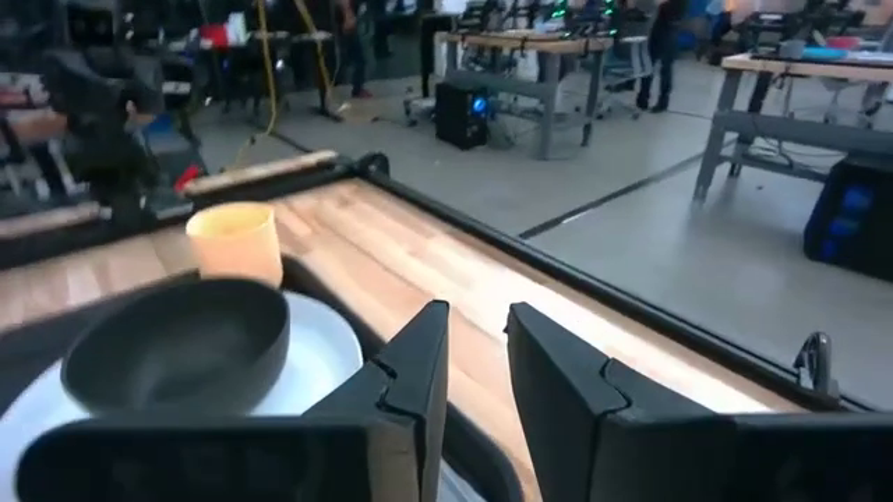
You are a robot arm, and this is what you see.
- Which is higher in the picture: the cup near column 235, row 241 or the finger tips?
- the cup near column 235, row 241
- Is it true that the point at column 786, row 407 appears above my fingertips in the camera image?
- no
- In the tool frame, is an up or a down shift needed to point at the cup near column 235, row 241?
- down
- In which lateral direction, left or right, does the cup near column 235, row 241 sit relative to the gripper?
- left
